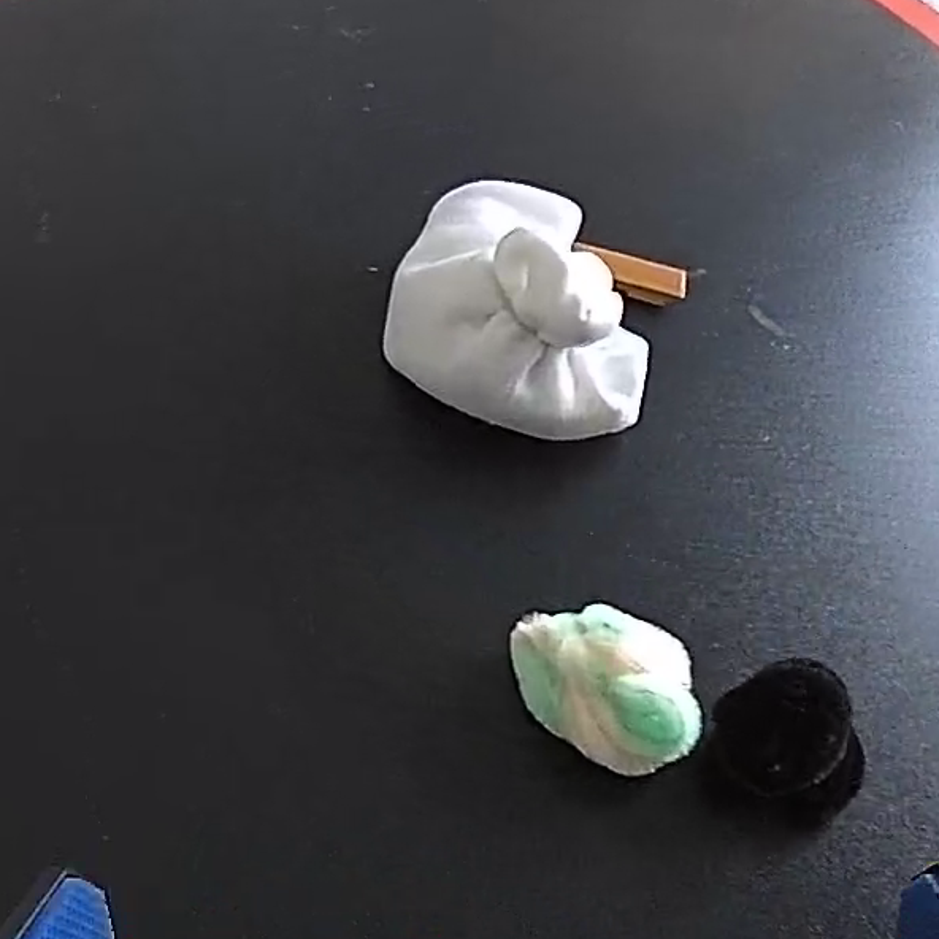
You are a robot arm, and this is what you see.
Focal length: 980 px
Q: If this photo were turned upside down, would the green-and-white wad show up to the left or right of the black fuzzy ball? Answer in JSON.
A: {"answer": "right"}
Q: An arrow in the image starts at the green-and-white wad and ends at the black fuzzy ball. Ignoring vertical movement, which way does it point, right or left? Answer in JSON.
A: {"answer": "right"}
